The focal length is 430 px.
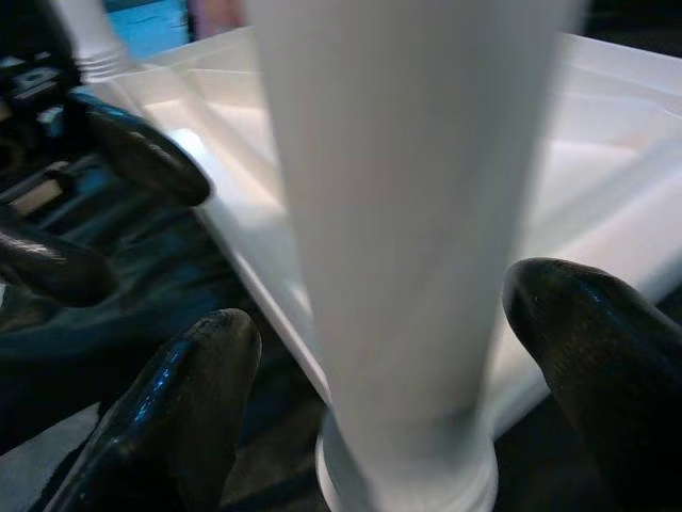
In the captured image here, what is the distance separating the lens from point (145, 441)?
60 millimetres

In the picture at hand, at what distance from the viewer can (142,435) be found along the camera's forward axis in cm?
6.0

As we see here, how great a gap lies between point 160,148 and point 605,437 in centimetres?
17.2

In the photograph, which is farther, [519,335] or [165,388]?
[519,335]

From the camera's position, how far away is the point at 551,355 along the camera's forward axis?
8.2 cm

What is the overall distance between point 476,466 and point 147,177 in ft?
0.533

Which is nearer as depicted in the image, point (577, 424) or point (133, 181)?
point (577, 424)

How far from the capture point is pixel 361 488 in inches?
4.49

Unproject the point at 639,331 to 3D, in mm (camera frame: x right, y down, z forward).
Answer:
(46, 12, 66)

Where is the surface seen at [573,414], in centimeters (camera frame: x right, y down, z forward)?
(4.1, 2.9, 7.6)

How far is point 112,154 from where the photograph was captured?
0.616 ft

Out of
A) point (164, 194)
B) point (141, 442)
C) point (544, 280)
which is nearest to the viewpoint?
point (141, 442)

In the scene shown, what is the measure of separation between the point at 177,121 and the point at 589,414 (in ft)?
1.175

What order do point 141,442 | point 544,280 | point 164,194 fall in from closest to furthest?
1. point 141,442
2. point 544,280
3. point 164,194

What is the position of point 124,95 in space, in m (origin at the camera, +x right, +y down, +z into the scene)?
(-0.188, -0.135, 0.374)

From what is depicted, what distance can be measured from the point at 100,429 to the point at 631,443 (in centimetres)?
7.8

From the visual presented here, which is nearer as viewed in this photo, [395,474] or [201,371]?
[201,371]

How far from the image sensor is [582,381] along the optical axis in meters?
0.073

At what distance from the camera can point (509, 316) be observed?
3.82 inches

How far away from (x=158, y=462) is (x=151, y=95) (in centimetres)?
38.9

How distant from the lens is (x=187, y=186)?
175 mm

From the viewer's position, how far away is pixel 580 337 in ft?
0.248
